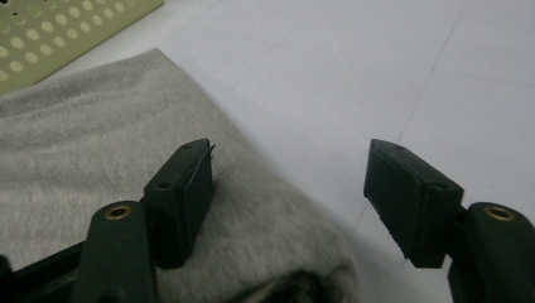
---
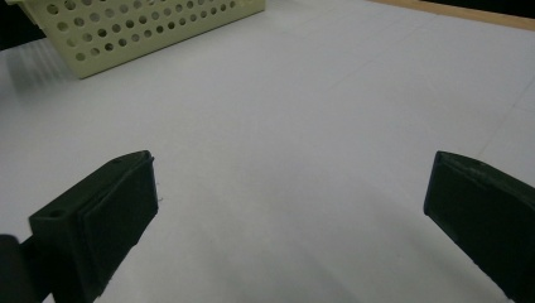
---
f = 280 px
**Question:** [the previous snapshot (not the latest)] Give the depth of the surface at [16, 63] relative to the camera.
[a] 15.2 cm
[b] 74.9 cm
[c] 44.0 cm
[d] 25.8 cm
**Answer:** d

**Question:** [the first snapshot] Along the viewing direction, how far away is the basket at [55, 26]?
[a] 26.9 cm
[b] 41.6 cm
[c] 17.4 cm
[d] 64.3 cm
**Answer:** a

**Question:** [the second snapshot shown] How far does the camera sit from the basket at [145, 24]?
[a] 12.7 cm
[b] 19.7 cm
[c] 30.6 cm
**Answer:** c

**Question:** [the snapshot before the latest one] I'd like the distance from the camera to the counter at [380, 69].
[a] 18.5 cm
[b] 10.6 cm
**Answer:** a

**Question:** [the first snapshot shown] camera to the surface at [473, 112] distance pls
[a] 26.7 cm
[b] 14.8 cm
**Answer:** b

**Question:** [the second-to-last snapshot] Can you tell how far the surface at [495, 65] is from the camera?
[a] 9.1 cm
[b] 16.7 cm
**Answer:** b

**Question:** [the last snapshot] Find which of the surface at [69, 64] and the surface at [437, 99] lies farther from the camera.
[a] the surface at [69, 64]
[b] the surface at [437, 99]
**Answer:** a

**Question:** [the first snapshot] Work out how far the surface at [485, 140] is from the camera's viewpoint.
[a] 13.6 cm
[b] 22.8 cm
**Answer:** a

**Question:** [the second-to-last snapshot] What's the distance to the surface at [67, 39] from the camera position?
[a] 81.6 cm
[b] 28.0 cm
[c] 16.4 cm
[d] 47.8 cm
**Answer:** b

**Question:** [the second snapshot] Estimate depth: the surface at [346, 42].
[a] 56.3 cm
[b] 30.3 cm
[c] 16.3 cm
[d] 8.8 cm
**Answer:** b

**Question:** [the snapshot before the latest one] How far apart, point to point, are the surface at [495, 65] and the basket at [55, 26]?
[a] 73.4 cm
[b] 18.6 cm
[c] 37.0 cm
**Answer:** c

